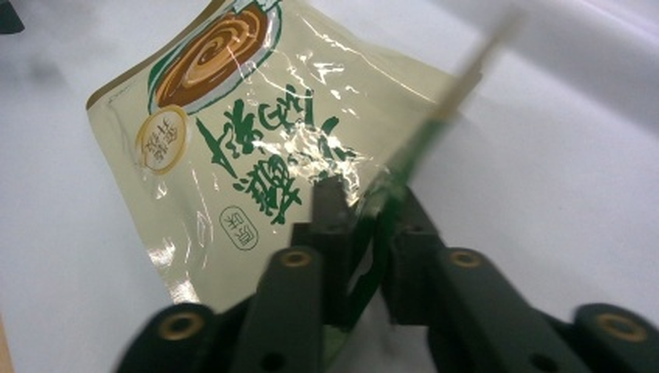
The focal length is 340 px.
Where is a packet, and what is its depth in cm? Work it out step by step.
Position in the image: (268, 104)
Endpoints: (136, 224), (353, 39)
Size in pixels = √((353 - 136)² + (224 - 39)²) = 285 px
True size ≈ 11.8 cm
Distance from the camera = focal length · true size / size in pixels = 340 · 11.8 / 285 = 14.1 cm
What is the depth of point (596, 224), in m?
0.105
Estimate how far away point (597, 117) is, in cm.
11.8
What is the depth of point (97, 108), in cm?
16.1
